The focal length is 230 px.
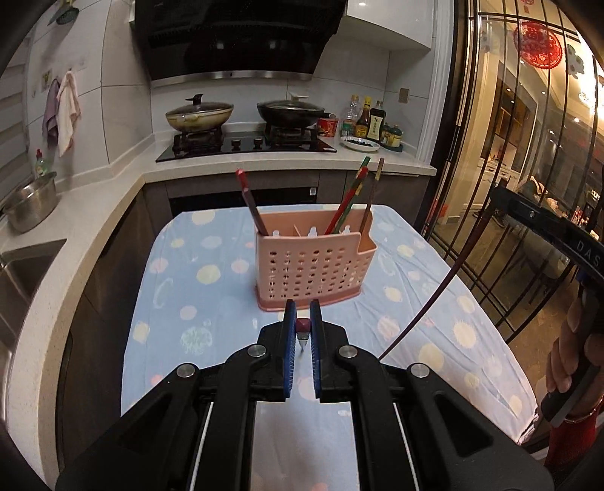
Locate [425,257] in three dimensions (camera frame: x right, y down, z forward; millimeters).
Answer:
(306, 29, 522)

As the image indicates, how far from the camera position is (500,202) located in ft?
0.42

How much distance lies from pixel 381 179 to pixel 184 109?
3.059 feet

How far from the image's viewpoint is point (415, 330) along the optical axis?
0.35 meters

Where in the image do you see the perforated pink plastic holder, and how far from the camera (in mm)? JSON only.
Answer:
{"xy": [310, 264], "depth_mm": 318}

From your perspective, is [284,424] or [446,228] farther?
[446,228]

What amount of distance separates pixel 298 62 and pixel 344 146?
541mm

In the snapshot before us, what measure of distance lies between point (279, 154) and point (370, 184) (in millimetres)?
424

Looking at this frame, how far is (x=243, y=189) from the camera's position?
0.21 m

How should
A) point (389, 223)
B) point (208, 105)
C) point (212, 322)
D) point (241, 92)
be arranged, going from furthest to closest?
1. point (241, 92)
2. point (208, 105)
3. point (389, 223)
4. point (212, 322)

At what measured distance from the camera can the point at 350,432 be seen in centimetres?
21.7

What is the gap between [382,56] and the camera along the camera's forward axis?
107.7cm

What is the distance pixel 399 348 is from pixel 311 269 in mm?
193

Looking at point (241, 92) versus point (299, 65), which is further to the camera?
point (241, 92)

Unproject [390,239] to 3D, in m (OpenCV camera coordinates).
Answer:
(0.224, -0.015, 0.566)

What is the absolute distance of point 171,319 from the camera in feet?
1.04

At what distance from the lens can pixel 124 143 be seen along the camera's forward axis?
2.275 feet

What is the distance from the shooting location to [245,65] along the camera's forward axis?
0.91 m
